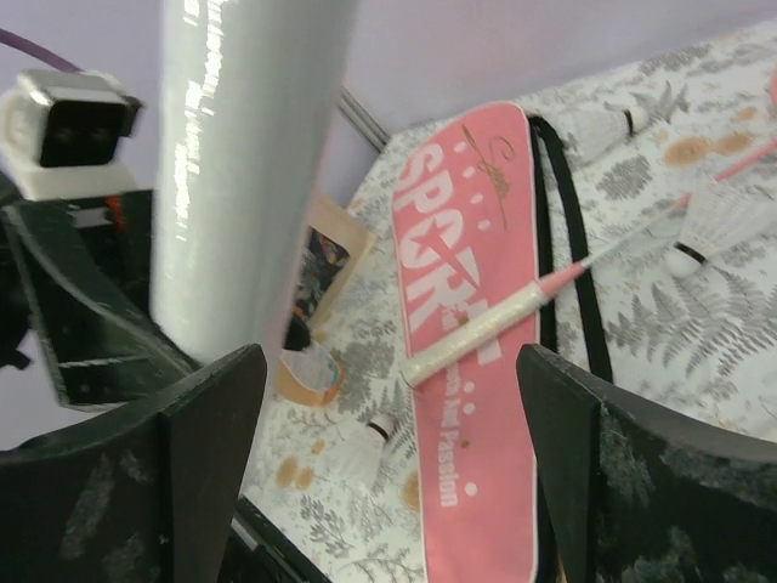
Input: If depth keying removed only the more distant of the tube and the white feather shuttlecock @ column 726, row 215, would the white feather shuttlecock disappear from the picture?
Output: yes
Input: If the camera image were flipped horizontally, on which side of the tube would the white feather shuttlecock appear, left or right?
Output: left
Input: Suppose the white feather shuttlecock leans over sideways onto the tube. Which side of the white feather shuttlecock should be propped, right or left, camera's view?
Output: left
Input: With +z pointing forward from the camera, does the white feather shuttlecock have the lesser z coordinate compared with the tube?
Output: no
